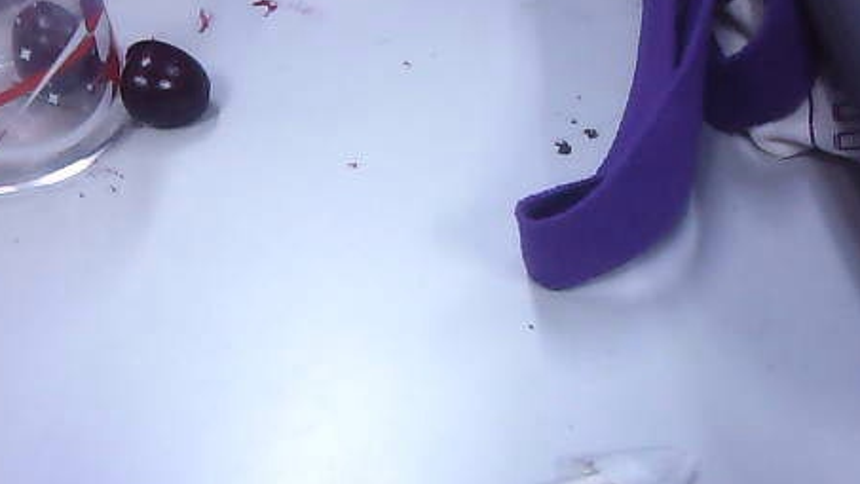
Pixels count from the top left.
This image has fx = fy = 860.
To fit around the cherry seen at (166, 84), the fingers should spread 1.1 inches.
As far as I can tell, the cherry seen at (166, 84) is 11.0 inches from the camera.
